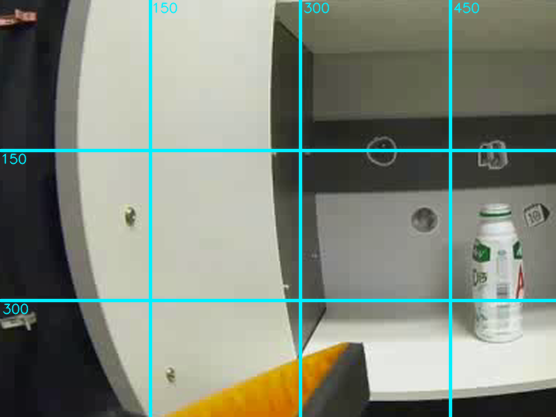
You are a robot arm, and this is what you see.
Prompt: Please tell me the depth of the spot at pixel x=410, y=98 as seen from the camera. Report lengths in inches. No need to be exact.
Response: 25

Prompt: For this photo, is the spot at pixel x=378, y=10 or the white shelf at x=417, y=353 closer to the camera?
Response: spot at pixel x=378, y=10

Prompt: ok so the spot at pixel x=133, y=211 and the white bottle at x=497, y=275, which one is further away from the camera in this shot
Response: white bottle at x=497, y=275

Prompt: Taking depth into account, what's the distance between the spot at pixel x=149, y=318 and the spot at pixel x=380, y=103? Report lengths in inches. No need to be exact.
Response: 21

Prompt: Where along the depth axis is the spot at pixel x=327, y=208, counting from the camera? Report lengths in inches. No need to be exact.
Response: 28

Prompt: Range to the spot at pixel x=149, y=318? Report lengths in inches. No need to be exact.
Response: 9

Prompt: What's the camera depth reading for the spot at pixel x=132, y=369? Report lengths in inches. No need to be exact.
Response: 8

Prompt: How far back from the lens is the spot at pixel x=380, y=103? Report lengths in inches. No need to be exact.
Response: 26

